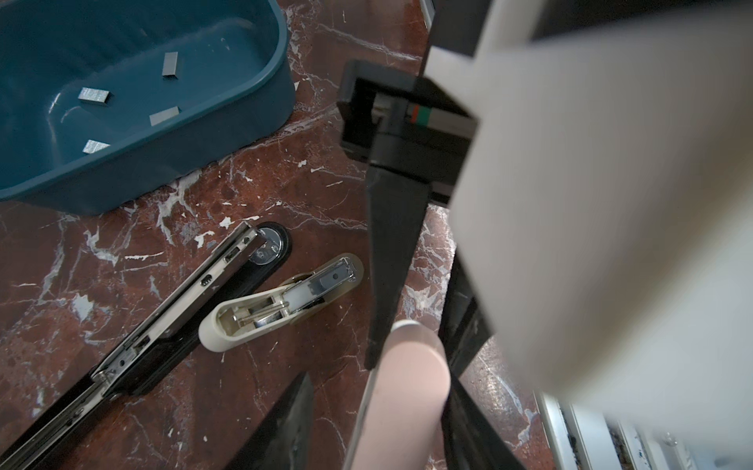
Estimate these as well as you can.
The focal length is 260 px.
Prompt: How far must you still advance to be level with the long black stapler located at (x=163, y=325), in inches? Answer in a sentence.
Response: The along-axis distance from the fingertips to the long black stapler located at (x=163, y=325) works out to 3 in.

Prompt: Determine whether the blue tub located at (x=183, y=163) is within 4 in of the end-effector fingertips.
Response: No

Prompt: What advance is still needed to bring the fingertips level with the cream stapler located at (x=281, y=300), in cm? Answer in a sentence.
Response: The forward offset of the cream stapler located at (x=281, y=300) from the gripper's fingertips along the gripper's pointing direction is 9 cm.

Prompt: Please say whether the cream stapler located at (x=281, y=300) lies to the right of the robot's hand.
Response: No

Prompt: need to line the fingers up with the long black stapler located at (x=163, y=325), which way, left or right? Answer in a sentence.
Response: To center on the long black stapler located at (x=163, y=325), the arm must translate left.

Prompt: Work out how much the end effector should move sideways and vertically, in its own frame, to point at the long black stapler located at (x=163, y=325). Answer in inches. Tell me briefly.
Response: Move 6 in left and 2 in down.

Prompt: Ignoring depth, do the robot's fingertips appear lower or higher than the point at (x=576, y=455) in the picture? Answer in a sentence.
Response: In the picture, the robot's fingertips appear higher than the point at (x=576, y=455).

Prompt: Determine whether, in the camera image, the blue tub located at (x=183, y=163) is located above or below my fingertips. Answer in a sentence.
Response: The blue tub located at (x=183, y=163) appears above the fingertips in the camera image.

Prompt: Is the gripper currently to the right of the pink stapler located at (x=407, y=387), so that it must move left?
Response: No

